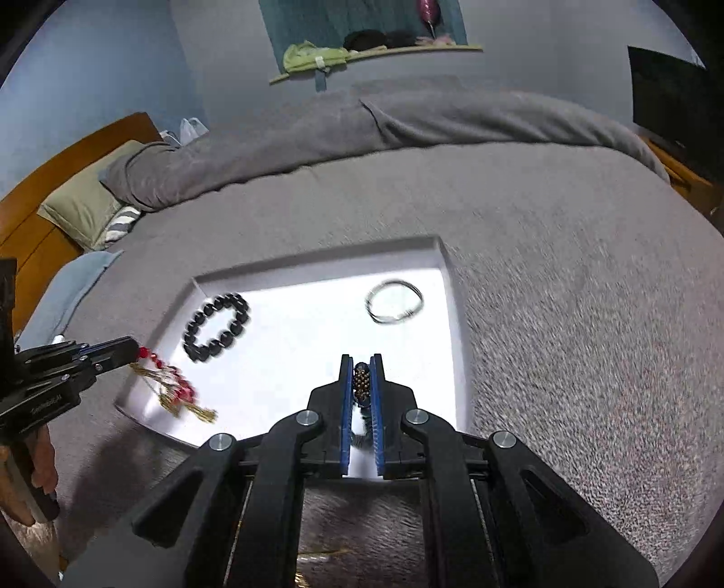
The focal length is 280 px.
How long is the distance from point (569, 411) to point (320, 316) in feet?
0.688

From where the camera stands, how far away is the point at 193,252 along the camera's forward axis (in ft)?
1.427

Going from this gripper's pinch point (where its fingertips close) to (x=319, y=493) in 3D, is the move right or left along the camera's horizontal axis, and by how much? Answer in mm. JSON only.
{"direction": "left", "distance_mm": 24}

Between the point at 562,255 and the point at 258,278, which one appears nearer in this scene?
the point at 562,255

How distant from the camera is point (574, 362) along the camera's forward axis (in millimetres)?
146

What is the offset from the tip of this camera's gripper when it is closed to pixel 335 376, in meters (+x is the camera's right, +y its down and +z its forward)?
(-0.018, 0.021, 0.068)

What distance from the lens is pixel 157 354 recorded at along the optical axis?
0.792ft

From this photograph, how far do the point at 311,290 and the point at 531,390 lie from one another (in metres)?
0.211

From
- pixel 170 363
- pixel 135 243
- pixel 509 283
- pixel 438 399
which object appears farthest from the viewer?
pixel 135 243

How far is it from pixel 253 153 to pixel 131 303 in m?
0.481

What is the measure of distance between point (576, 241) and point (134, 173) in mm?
1323

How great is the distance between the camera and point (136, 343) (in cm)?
16.1

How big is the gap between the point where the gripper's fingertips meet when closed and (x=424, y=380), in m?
0.065

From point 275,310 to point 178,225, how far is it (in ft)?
1.729

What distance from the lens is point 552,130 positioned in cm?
42.7

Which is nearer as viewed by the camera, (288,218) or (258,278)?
(258,278)

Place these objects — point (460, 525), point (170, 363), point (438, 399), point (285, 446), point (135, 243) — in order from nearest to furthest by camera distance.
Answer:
1. point (460, 525)
2. point (285, 446)
3. point (438, 399)
4. point (170, 363)
5. point (135, 243)

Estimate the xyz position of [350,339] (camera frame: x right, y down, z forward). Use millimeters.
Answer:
(-6, 33, 216)

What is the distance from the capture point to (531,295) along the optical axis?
0.198 meters

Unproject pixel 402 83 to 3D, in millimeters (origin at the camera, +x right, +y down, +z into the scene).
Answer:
(174, -843, 853)

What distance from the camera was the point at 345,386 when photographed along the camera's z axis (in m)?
0.095

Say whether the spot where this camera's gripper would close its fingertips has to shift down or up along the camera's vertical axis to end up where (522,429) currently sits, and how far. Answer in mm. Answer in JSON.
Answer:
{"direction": "down", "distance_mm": 42}

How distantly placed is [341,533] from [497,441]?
4.57 inches

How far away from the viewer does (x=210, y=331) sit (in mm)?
273

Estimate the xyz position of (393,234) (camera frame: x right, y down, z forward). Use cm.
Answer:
(4.0, -7.2, 31.1)

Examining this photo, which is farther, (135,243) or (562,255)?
(135,243)

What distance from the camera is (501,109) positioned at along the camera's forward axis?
45.2 centimetres
